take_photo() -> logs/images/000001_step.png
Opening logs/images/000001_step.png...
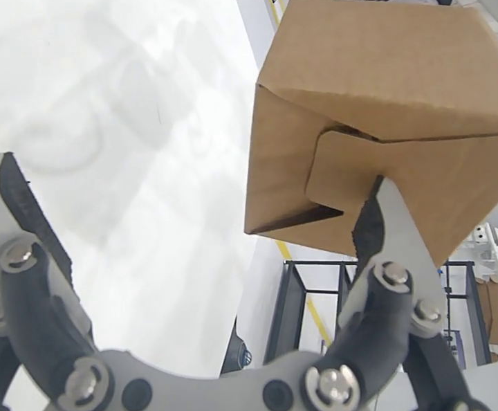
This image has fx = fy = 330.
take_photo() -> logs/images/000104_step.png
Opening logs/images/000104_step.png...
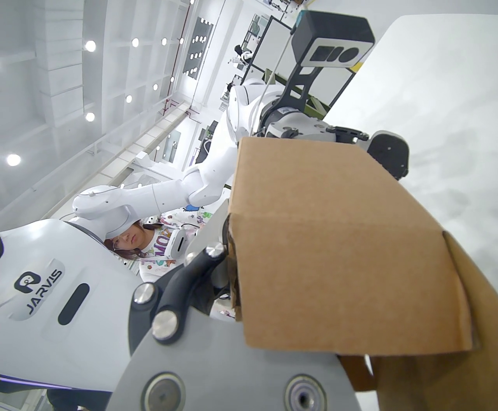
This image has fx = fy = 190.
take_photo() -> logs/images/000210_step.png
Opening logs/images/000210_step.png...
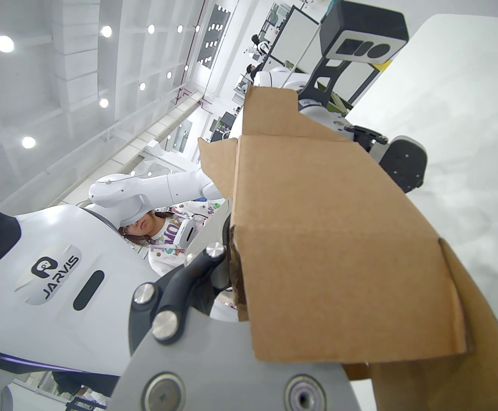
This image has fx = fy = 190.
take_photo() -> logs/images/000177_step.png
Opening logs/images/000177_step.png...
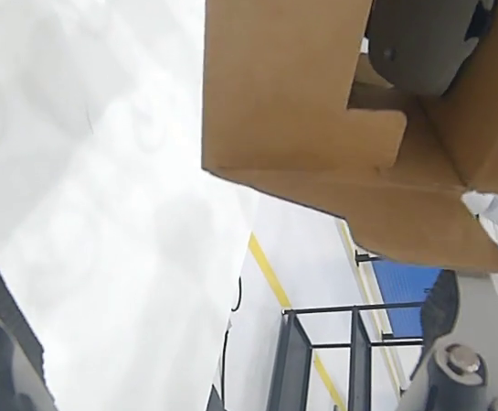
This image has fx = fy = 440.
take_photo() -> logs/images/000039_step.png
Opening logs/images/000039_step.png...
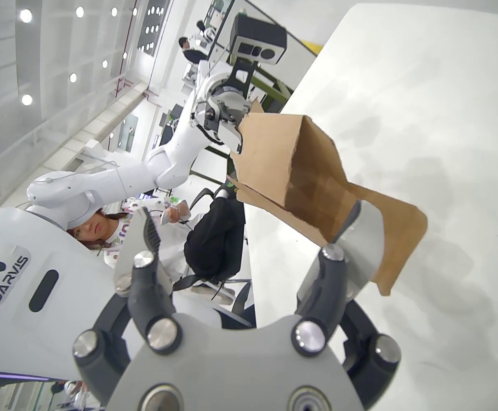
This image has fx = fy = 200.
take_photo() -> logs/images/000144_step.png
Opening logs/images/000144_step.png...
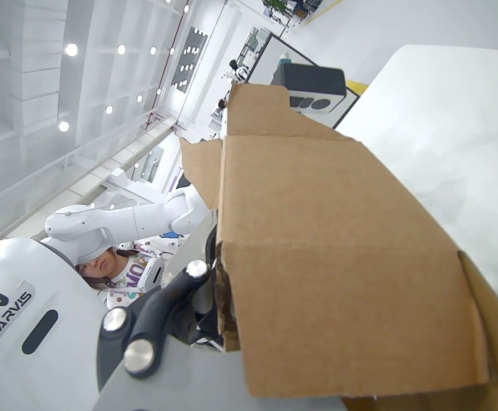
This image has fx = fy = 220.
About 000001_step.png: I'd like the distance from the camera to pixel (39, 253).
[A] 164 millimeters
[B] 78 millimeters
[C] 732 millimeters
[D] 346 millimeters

[B]

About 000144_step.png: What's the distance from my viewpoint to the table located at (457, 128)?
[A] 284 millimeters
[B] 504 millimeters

[A]

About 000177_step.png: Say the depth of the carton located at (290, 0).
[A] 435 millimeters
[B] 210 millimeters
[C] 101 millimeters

[C]

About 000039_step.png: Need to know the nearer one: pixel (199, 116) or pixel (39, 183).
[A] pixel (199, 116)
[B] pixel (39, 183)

[A]

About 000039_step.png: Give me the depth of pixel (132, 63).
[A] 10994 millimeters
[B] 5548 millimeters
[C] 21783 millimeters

[B]

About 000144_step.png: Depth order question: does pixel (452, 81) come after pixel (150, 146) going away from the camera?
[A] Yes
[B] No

[B]

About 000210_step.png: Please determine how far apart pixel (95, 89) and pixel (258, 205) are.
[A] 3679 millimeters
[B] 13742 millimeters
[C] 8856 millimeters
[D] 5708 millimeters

[D]

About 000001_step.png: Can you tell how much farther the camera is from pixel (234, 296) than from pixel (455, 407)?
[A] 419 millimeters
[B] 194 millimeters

[A]

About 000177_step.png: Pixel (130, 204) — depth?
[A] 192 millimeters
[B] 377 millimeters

[B]

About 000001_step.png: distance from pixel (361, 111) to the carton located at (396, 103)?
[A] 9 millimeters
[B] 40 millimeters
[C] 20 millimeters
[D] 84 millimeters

[A]

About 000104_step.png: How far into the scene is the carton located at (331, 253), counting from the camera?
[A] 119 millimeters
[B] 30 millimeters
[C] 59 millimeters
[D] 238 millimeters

[C]

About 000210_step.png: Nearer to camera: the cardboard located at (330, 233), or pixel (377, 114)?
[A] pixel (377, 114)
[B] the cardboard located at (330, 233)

[B]

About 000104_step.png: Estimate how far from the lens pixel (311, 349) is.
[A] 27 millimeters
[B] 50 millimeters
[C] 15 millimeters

[B]

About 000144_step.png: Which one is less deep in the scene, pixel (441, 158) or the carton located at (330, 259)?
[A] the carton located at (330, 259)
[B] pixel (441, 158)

[A]

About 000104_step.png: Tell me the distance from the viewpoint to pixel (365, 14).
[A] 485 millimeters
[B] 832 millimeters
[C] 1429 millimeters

[C]

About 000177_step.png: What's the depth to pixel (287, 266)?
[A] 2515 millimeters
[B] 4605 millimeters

[A]

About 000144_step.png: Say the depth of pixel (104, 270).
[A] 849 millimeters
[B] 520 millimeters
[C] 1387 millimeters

[A]

